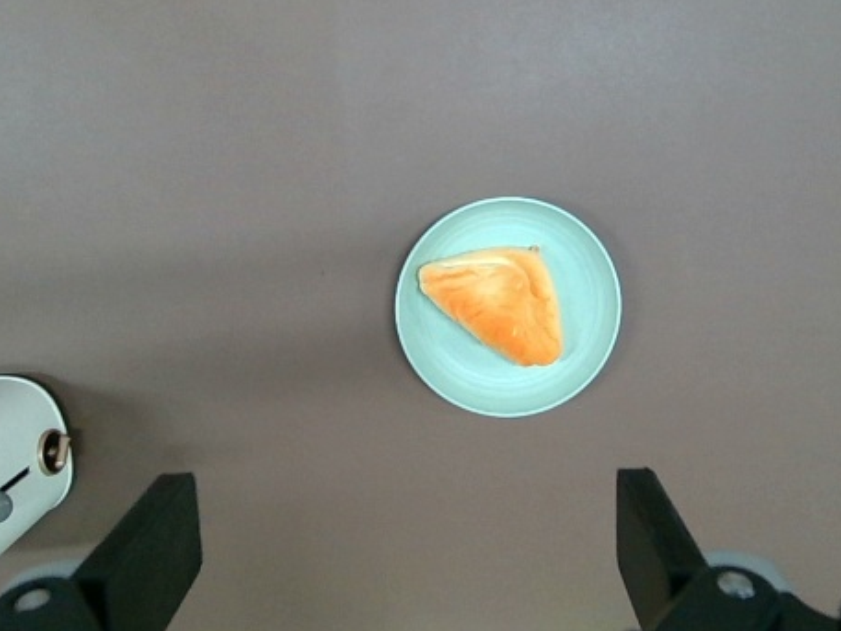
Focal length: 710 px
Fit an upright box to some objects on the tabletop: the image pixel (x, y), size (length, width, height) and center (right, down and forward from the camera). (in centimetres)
1. light green plate: [457, 367], [19.7, 19.5, 1.6], [7.9, -0.8, 64.3] cm

